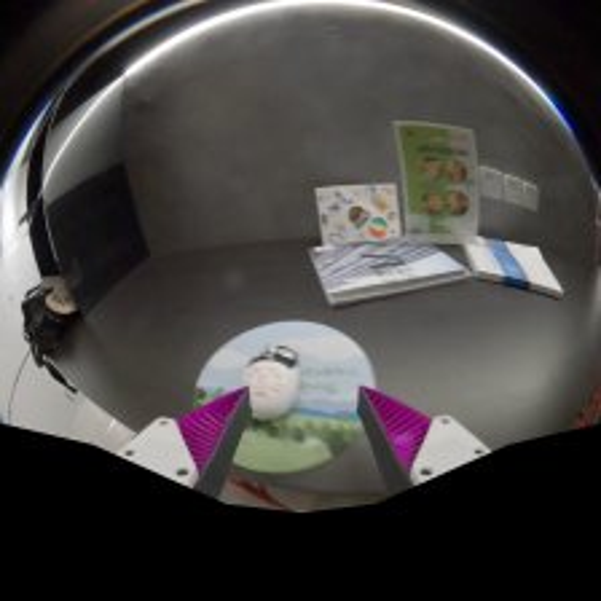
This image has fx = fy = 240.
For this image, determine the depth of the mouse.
Approximately 0.224 metres
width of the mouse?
Approximately 0.056 metres
